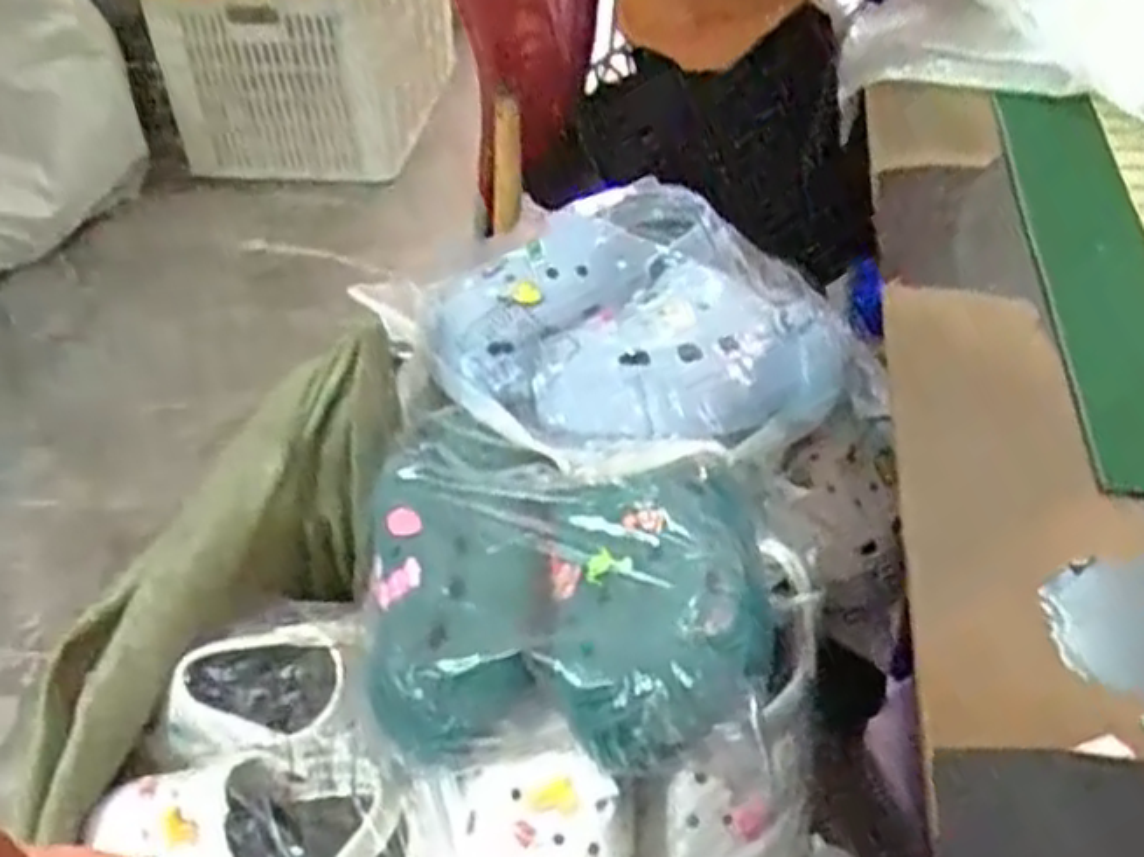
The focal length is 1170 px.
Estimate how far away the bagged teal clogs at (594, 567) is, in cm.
70.3
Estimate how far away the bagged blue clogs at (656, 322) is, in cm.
85.0
